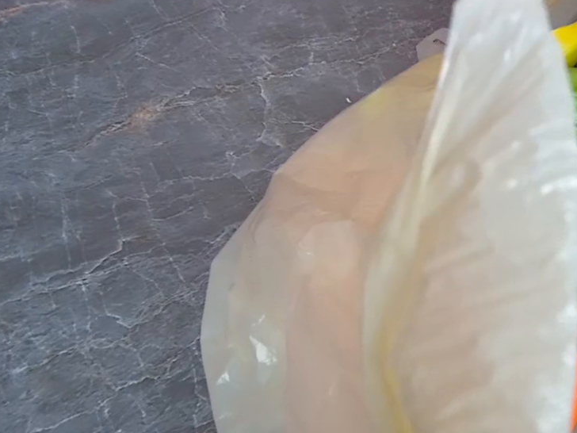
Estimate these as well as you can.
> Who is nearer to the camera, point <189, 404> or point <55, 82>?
point <189, 404>
